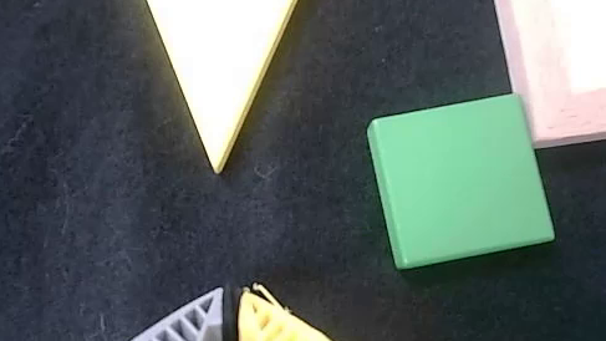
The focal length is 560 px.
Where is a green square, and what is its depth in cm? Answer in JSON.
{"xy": [458, 181], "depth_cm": 12.6}
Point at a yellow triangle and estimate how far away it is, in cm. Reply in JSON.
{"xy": [219, 21], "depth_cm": 13.7}
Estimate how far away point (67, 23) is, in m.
0.143
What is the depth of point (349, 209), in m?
0.134
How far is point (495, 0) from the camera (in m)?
0.139
